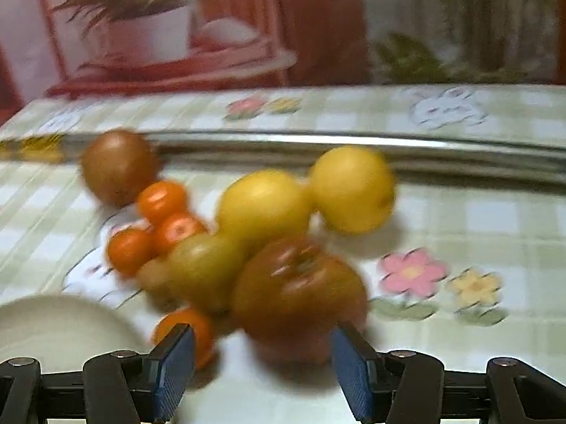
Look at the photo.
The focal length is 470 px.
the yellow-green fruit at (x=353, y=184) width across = 0.05 m.
